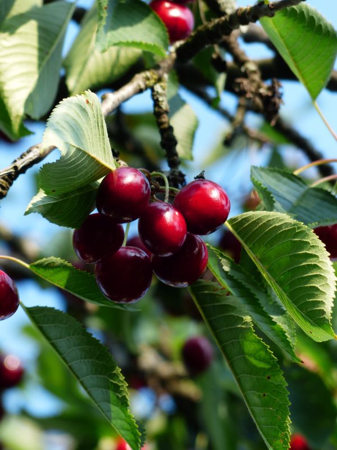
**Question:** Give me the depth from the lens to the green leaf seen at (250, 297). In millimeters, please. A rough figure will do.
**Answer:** Estimated at 347 millimetres.

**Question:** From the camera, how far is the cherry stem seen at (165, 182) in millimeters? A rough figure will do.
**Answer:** Approximately 365 millimetres.

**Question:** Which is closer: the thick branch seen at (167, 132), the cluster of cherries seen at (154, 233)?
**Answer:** The cluster of cherries.

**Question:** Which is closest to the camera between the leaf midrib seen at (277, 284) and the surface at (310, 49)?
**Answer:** Pretty sure it's the leaf midrib seen at (277, 284).

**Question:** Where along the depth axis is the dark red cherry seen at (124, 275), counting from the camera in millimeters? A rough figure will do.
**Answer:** I'd say 347 millimetres.

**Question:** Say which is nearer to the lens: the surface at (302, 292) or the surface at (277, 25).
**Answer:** The surface at (302, 292) is nearer.

